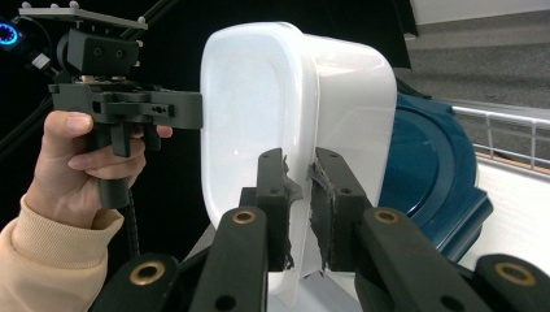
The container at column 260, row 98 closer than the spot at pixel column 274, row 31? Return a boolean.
False
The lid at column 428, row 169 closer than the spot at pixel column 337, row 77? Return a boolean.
False
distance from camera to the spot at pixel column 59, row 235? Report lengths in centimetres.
25.7 centimetres
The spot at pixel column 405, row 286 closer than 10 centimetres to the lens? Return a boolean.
True
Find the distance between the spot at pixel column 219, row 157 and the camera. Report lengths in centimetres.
18.1 centimetres
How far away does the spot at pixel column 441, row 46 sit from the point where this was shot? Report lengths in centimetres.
159.5 centimetres
